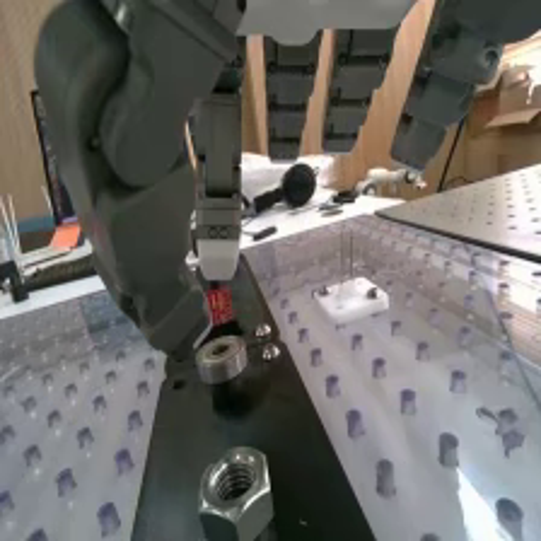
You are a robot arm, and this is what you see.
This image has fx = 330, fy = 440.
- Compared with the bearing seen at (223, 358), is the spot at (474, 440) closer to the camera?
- yes
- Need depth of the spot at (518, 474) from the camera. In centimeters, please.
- 10.2 cm
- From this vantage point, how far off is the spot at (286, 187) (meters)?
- 1.019 m
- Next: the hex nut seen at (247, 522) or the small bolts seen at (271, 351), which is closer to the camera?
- the hex nut
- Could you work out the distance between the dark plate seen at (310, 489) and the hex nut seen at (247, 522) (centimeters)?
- 2.9 cm
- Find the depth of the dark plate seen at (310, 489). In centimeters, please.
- 10.3 cm
